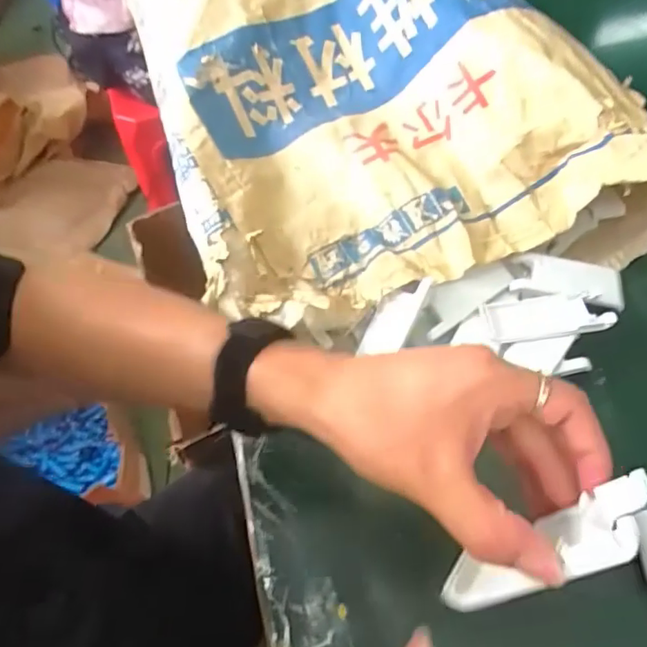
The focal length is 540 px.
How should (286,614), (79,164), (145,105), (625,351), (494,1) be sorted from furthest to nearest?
1. (79,164)
2. (145,105)
3. (494,1)
4. (625,351)
5. (286,614)

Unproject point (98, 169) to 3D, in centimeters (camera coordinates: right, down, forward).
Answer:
(-80.0, -56.6, 199.3)

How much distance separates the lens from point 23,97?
2466 mm

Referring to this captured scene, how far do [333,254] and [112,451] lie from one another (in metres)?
0.962

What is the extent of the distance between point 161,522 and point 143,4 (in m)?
0.644

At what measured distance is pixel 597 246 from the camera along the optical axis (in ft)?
1.624

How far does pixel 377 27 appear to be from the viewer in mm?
565

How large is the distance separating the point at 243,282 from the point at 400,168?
0.624ft

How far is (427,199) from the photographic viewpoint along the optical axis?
1.594ft

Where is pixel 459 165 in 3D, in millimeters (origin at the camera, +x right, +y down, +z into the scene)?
(134, -156, 500)

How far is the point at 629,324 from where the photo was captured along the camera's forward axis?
45.5cm

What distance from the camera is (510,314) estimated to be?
447mm

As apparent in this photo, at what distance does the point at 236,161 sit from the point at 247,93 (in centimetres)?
9.4

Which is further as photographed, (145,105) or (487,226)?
(145,105)

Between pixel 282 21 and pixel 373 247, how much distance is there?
1.052 feet

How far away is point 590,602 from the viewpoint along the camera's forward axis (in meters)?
0.353

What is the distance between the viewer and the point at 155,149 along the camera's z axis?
1.346 m

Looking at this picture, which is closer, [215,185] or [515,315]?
[515,315]

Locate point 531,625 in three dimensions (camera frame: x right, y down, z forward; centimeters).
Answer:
(13.9, 19.8, 36.4)

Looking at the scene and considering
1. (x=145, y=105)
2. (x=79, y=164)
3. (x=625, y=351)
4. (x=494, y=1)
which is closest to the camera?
(x=625, y=351)

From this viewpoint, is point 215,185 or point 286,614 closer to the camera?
point 286,614

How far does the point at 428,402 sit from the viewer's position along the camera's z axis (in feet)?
0.782

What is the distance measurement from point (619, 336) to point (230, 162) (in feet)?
1.313
